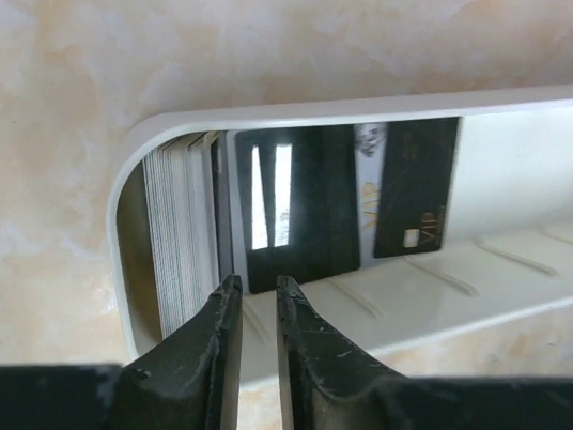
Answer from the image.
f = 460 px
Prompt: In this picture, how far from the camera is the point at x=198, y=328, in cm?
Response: 10 cm.

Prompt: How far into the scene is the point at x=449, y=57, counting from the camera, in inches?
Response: 10 in.

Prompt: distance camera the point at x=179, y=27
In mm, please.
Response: 205 mm.

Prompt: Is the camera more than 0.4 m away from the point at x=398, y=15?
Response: No.

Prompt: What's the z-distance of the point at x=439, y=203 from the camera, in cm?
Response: 28 cm.

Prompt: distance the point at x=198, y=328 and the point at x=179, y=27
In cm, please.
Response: 16 cm.

